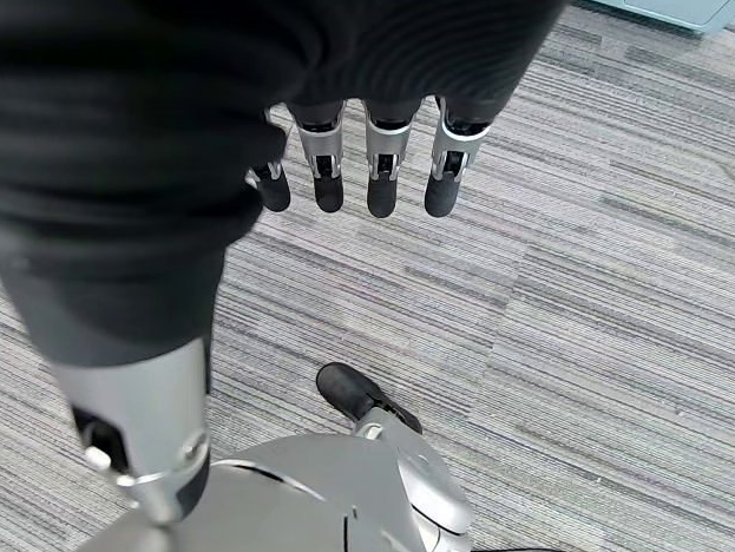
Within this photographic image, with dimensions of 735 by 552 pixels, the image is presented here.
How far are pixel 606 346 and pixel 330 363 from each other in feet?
1.376

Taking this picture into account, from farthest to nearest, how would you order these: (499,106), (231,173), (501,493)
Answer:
(501,493) → (499,106) → (231,173)

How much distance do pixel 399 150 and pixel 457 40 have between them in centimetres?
8.2

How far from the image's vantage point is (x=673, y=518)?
521 mm

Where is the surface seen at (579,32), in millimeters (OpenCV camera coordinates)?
(364, -418, 677)

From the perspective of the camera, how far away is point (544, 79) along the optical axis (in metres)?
0.660

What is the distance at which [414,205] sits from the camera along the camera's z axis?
2.033 feet

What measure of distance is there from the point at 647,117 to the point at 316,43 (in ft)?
2.572

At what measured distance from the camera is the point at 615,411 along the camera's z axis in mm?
556

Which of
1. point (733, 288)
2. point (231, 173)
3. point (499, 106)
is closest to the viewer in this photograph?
point (231, 173)

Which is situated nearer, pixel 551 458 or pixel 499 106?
pixel 499 106

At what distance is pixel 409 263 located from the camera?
0.601 meters

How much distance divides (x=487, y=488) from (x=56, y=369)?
1.964ft

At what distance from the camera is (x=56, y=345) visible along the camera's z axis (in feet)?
0.205

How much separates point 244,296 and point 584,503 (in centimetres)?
59.0

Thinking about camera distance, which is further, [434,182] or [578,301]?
[578,301]

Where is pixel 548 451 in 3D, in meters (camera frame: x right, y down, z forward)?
(0.263, 0.256, 0.544)

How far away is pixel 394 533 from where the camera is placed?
0.615 ft

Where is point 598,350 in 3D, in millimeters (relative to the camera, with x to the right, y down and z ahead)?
(349, 114, 575)

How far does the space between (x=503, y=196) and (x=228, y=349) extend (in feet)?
1.660

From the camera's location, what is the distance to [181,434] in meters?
0.080

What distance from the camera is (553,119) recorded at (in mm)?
646
